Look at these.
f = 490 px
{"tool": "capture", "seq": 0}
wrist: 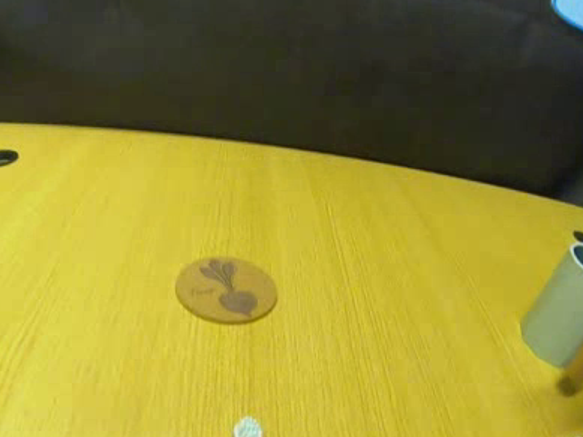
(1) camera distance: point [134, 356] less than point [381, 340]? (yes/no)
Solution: Yes.
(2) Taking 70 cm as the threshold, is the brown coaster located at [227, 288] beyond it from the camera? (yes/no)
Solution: No.
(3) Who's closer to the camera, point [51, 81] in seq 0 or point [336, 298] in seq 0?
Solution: Point [336, 298] in seq 0.
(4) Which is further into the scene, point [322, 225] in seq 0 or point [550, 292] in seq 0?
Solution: Point [322, 225] in seq 0.
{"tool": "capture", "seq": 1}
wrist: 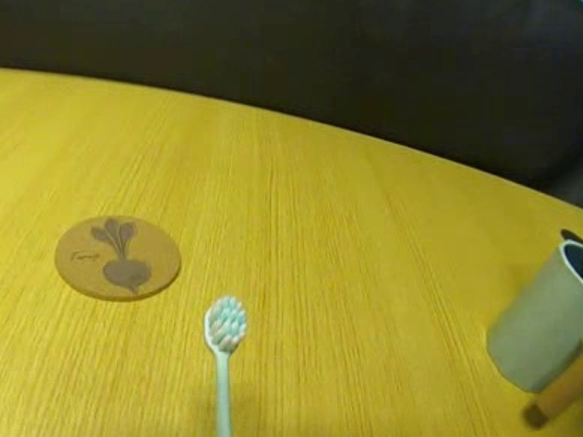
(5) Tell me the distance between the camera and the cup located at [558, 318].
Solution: 27.0 cm.
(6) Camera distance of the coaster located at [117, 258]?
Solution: 29.7 cm.
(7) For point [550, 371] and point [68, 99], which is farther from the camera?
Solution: Point [68, 99].
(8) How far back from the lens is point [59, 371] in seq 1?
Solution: 21.3 cm.
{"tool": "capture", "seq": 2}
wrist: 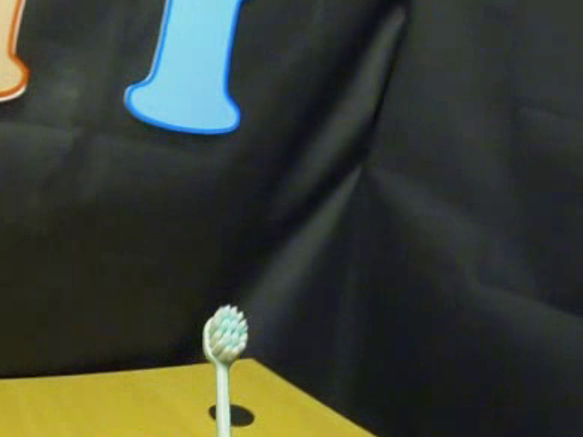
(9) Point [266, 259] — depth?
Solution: 75.9 cm.
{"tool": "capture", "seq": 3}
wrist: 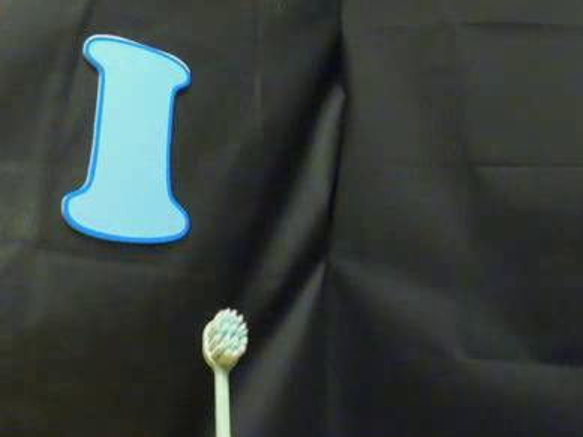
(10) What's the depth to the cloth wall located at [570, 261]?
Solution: 66.3 cm.
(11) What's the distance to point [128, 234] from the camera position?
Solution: 53.5 cm.
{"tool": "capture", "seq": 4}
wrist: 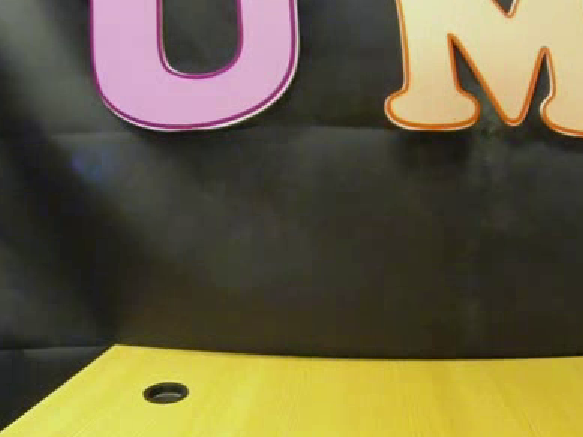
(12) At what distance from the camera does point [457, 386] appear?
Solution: 49.7 cm.
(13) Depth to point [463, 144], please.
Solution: 55.5 cm.
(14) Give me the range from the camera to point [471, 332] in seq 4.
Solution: 58.7 cm.
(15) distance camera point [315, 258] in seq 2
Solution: 81.5 cm.
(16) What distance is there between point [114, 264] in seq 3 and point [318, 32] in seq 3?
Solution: 67.3 cm.
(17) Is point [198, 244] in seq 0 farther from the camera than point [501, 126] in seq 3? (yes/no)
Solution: No.
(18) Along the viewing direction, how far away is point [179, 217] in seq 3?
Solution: 59.9 cm.
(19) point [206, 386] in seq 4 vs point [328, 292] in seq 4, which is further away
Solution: Point [328, 292] in seq 4.
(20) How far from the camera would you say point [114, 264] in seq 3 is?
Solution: 52.0 cm.
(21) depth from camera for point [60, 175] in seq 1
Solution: 36.5 cm.
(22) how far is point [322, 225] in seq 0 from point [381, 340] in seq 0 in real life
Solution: 18.4 cm.
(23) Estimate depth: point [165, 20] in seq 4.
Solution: 56.0 cm.
